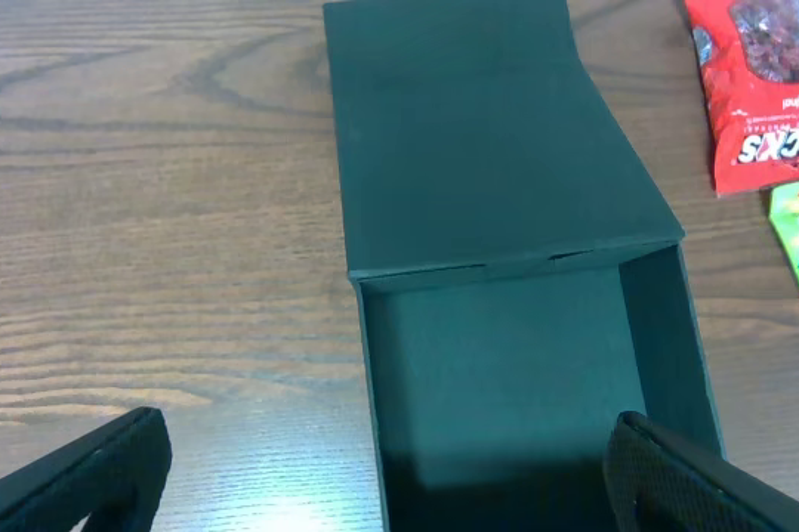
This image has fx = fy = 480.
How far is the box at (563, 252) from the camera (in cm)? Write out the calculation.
Actual size ≈ 19.8 cm
Endpoints: (353, 284), (683, 234)
Apparent size = √((683 − 353)² + (284 − 234)²) = 334 px
Depth = focal length × actual size / apparent size = 480 × 19.8 / 334 = 28.5 cm
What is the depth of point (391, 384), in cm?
34.8
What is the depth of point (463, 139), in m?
0.35
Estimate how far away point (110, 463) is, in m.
0.08
